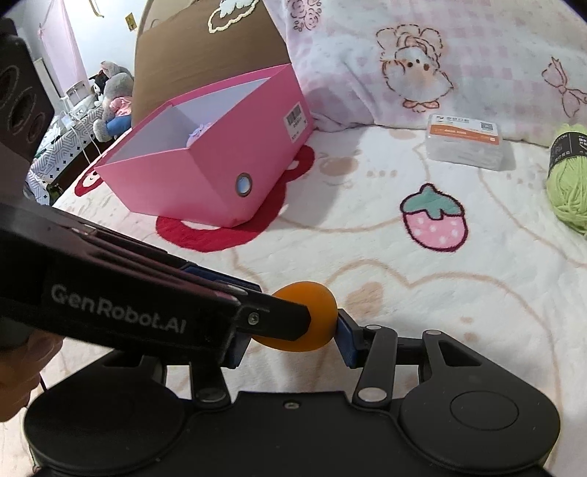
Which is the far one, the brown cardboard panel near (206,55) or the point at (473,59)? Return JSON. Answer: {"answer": "brown cardboard panel near (206,55)"}
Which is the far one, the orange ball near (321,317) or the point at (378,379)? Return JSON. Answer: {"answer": "orange ball near (321,317)"}
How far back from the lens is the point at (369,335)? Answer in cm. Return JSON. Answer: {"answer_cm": 10.1}
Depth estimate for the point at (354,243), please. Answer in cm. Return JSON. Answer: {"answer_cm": 23.2}
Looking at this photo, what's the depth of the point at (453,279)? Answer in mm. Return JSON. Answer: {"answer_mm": 179}
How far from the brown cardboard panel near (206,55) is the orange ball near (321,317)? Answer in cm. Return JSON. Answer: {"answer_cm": 60.3}
